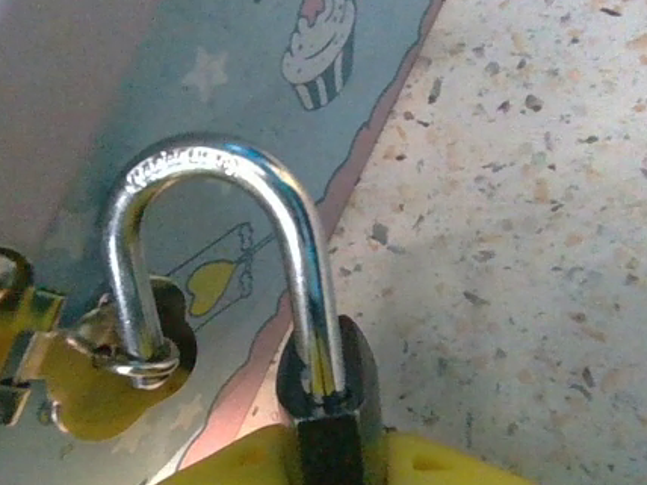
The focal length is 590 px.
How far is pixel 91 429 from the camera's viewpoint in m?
0.07

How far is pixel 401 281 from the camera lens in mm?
106

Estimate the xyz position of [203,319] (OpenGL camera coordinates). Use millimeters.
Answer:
(-17, -11, -86)

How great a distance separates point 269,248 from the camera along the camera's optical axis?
0.305 feet

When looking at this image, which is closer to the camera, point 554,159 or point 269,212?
point 269,212

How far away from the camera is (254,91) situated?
0.249 ft

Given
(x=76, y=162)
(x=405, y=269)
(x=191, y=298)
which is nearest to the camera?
(x=76, y=162)

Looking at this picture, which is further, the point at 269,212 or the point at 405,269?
the point at 405,269

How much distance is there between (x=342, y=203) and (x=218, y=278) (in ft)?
0.11

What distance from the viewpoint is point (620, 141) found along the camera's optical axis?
0.309 feet

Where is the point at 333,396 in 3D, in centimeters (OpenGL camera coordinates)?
(0.1, -1.7, -6.6)

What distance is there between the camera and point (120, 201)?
0.06 metres

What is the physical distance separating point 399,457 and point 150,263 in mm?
42

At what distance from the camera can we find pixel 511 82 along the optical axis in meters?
0.10

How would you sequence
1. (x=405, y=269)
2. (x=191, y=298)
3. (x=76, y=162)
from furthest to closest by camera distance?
(x=405, y=269) → (x=191, y=298) → (x=76, y=162)

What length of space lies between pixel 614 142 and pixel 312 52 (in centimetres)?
5.1

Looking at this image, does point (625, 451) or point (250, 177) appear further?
point (625, 451)

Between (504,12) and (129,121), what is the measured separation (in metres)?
0.07

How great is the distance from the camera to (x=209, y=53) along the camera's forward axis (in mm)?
67

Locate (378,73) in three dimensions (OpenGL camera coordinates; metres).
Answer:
(0.009, 0.029, -0.101)

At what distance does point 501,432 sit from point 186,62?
0.240 feet

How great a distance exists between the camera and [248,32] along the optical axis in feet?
0.23

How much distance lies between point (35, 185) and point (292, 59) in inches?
1.50
